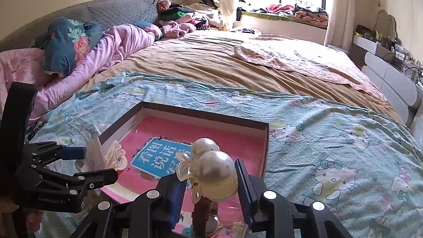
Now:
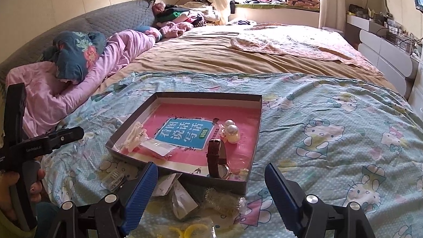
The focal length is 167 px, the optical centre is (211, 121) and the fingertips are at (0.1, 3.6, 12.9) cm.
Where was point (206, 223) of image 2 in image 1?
out of view
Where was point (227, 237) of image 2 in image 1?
out of view
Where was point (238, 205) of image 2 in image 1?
out of view
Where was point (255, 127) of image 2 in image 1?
[257, 165]
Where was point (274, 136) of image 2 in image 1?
[279, 179]
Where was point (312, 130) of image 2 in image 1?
[323, 173]
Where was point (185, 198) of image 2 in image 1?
out of view
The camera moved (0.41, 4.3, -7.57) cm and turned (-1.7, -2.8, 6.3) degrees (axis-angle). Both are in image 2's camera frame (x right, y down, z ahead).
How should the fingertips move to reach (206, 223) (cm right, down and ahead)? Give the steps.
Match in image 1: out of view, so can't triangulate
Depth ~ 19.6 cm
Right of the camera ~ -0.7 cm
Down from the camera ~ 13.9 cm
From the fingertips = (right, down, depth) - fingertips = (-0.7, 13.9, 19.6) - (0.1, 3.6, 12.9) = (-0.8, 10.3, 6.7) cm
If I closed now, would that point be between the fingertips? no
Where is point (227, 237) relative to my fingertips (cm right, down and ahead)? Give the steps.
Match in image 1: out of view, so can't triangulate
Depth ~ 18.1 cm
Right of the camera ~ 2.2 cm
Down from the camera ~ 15.3 cm
From the fingertips = (right, down, depth) - fingertips = (2.2, 15.3, 18.1) - (0.1, 3.6, 12.9) = (2.1, 11.7, 5.2) cm
If I closed now, would that point be between the fingertips? no
